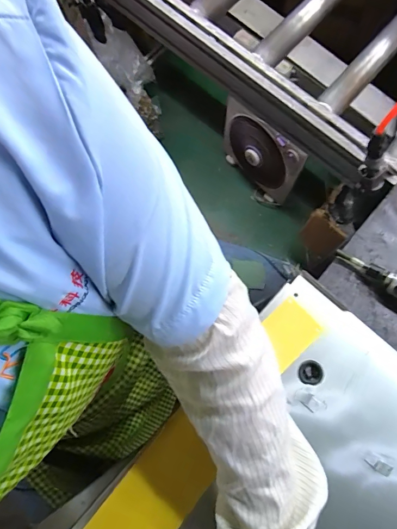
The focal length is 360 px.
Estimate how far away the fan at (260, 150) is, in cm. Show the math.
Edges: (229, 96), (281, 204)
Real size ~ 40.0 cm
Size in the image = sqrt((281 - 229)**2 + (204 - 96)**2) = 120 px
Depth = focal length * real size / size in the image = 360 * 40.0 / 120 = 120.0 cm
